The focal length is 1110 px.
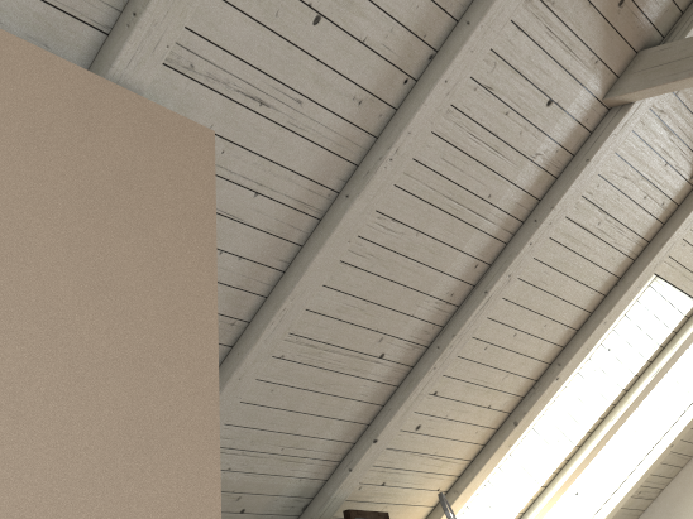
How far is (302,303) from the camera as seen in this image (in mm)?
2208

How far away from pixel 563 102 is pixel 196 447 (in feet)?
3.95

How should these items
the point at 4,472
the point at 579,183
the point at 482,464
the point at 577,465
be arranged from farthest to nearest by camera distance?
the point at 577,465
the point at 482,464
the point at 579,183
the point at 4,472

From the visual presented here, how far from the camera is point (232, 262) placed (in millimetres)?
2082

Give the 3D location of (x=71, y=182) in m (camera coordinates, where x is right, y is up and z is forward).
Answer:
(-0.35, 0.09, 1.53)

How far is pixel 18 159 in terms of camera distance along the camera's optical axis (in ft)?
4.80

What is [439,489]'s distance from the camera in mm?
3187

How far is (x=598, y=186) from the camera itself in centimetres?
270

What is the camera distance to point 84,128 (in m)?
1.57

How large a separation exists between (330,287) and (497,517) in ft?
5.68

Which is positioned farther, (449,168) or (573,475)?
(573,475)

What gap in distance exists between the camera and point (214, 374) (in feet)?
5.50

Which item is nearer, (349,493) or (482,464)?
(349,493)

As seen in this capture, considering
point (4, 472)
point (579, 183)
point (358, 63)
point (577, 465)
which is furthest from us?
point (577, 465)

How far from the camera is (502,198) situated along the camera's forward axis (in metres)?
2.49

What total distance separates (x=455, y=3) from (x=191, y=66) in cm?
52

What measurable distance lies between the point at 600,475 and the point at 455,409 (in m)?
1.50

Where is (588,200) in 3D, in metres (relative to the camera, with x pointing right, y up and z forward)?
(0.58, 0.14, 2.72)

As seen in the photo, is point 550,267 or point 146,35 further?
point 550,267

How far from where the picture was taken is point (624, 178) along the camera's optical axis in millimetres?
2755

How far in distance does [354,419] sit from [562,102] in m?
0.87

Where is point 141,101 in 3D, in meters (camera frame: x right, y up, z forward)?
(-0.28, 0.21, 1.67)

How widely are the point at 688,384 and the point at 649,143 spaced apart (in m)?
1.64
